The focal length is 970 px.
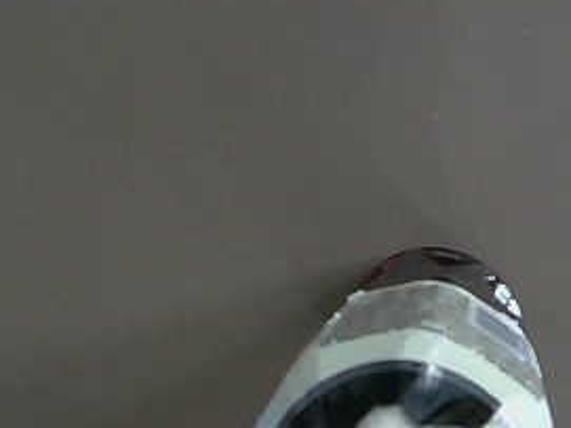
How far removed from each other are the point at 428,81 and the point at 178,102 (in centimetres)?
9.4

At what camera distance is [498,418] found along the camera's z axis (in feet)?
0.587

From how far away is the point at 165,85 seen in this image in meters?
0.366

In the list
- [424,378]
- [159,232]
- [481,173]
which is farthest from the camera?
[159,232]

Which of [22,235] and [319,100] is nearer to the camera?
[319,100]

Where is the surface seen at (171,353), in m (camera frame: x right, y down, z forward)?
(-0.041, 0.050, 0.370)

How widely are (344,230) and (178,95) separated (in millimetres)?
80

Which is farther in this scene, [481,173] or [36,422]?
[36,422]

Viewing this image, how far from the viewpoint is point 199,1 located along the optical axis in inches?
14.24

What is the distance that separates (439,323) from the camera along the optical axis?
19.3 centimetres

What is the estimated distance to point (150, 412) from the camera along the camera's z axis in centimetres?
37.3

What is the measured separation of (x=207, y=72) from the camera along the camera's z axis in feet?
1.190

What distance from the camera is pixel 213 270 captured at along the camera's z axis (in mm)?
366

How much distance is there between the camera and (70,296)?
37.6 centimetres

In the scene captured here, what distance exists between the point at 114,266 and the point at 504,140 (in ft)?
0.496

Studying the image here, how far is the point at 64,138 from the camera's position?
0.374 m

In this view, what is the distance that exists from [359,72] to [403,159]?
0.117 ft

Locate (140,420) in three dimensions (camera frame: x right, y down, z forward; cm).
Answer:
(-5.3, 7.5, 37.4)

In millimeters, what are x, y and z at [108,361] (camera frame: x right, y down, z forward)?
(-65, 54, 375)

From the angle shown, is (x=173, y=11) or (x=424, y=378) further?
(x=173, y=11)

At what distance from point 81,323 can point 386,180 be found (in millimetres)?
126

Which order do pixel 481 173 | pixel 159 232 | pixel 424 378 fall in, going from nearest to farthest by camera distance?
pixel 424 378 → pixel 481 173 → pixel 159 232

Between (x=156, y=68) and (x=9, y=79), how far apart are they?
2.27 inches
